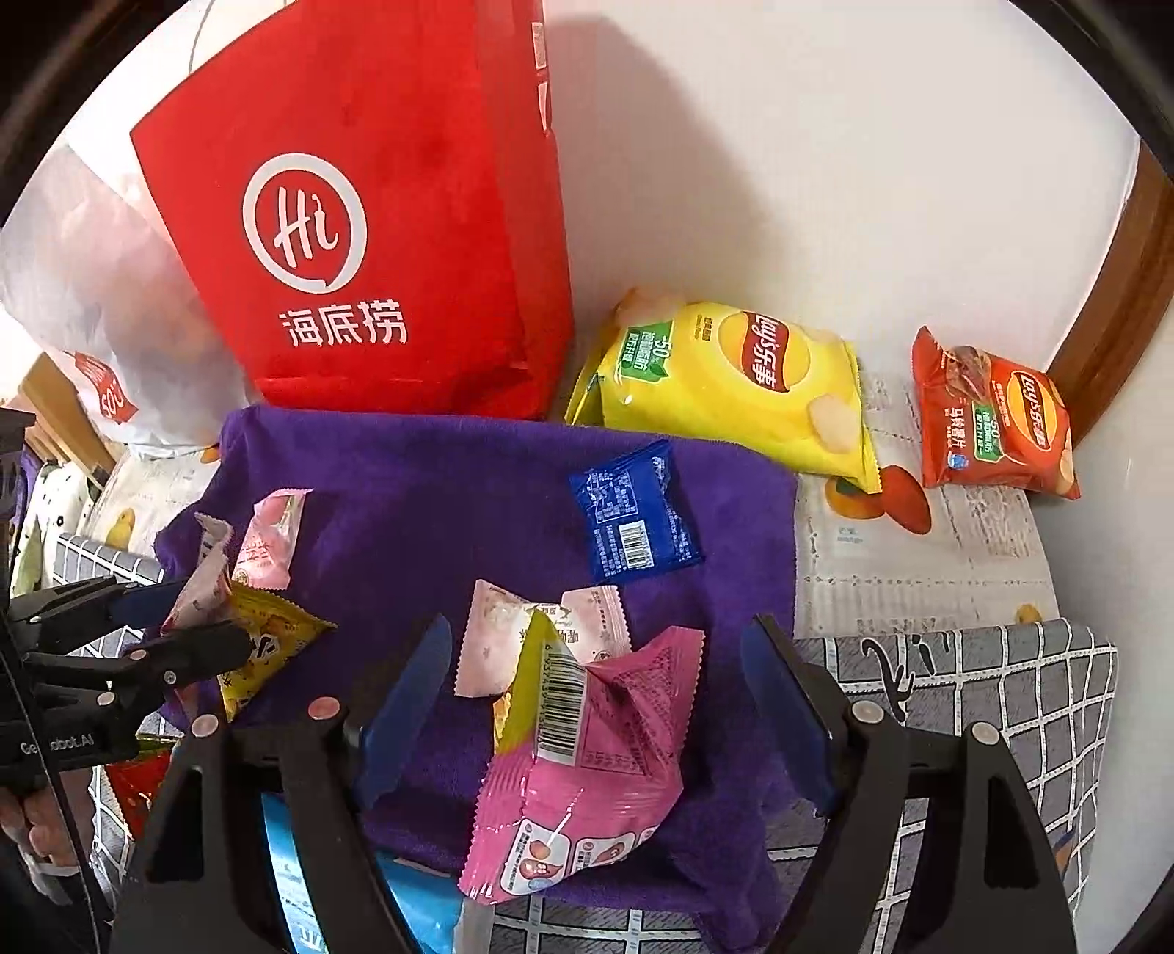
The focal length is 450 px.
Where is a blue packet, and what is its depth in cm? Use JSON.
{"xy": [637, 531], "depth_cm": 21.2}
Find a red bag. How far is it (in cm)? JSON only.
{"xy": [352, 177], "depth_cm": 13.7}
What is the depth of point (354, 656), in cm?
19.3
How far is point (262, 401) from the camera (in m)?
0.289
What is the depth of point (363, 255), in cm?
17.3
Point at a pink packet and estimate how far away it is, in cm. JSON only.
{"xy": [580, 783], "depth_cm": 11.4}
